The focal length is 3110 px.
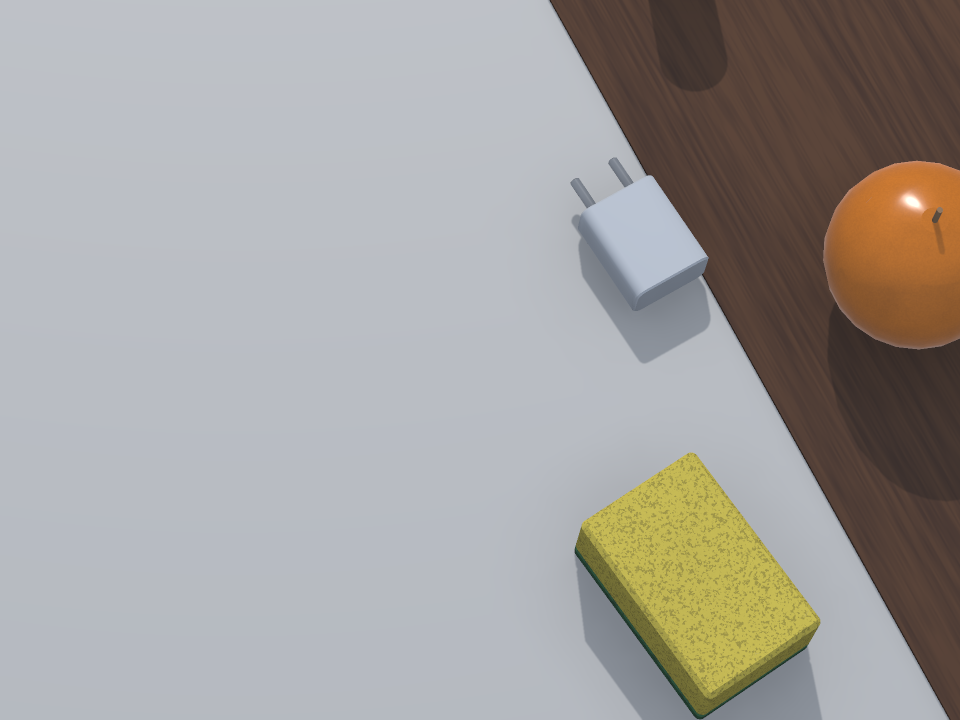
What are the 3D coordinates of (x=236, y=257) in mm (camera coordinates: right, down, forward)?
(-102, -43, 1303)

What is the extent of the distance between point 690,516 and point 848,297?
114 mm

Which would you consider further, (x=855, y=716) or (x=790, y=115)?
(x=790, y=115)

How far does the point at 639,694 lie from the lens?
1.25 metres

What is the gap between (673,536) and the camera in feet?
4.05

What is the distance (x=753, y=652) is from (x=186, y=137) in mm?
329

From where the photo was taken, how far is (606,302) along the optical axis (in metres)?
1.31

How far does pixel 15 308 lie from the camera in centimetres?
128.9

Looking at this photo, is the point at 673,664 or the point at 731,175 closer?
the point at 673,664

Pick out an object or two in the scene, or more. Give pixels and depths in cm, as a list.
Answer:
- sponge (696, 585): 122.7 cm

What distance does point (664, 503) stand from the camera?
1239mm

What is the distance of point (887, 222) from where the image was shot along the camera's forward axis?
1.25 meters

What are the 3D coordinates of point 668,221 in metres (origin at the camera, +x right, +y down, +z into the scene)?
(0.079, -0.058, 1.297)

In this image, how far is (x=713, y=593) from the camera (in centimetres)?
122.6

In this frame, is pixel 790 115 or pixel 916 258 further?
pixel 790 115

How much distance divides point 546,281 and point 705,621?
0.563 feet

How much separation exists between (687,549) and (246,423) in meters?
0.19

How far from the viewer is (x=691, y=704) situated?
1.24m
